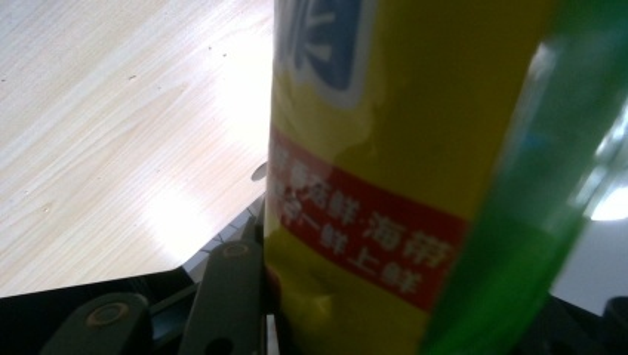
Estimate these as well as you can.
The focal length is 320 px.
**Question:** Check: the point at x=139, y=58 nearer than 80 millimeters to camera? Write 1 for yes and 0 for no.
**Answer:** 0

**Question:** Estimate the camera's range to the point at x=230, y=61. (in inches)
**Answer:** About 10.7 inches from the camera.

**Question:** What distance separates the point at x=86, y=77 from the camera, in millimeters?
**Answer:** 197 millimeters or so.

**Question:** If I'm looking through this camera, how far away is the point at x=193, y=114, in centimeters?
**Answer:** Somewhere near 29.5 centimeters.

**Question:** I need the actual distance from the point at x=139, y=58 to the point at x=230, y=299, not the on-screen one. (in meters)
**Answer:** The distance is about 0.204 meters.

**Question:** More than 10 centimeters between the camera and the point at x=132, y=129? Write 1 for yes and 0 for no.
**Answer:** 1

